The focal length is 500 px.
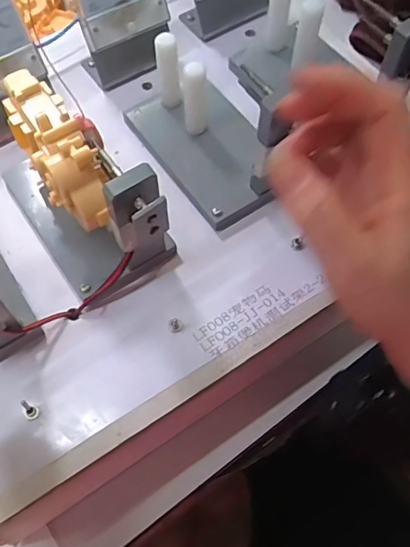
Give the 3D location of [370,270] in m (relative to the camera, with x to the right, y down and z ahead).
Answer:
(0.076, -0.001, 0.239)

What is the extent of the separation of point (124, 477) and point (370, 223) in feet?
0.745

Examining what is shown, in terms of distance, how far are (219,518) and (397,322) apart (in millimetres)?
712

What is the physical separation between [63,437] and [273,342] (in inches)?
5.33

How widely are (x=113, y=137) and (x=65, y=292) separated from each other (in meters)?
0.131

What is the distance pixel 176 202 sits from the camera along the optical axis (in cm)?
35.2

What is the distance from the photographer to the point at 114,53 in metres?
0.383

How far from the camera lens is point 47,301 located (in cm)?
31.3

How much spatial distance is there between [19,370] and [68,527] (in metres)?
0.113

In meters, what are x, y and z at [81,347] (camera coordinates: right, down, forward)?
(-0.075, 0.045, 0.298)

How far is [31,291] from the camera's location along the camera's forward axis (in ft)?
1.039

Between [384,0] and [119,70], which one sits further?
[384,0]

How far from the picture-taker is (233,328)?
30.5 centimetres

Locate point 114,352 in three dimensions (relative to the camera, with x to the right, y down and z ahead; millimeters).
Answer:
(-54, 47, 296)

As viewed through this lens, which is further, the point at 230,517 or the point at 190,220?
the point at 230,517

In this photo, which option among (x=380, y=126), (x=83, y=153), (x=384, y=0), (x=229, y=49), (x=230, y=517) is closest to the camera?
(x=380, y=126)

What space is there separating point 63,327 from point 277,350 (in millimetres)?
133

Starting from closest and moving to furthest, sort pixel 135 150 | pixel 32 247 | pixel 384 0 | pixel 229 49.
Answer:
1. pixel 32 247
2. pixel 135 150
3. pixel 229 49
4. pixel 384 0

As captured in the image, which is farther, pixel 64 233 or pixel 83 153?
pixel 64 233

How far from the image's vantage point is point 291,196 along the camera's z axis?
9.38 inches

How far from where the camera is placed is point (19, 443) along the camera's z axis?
271 mm

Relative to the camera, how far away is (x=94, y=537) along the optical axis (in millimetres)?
314

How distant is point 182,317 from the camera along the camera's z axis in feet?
1.010
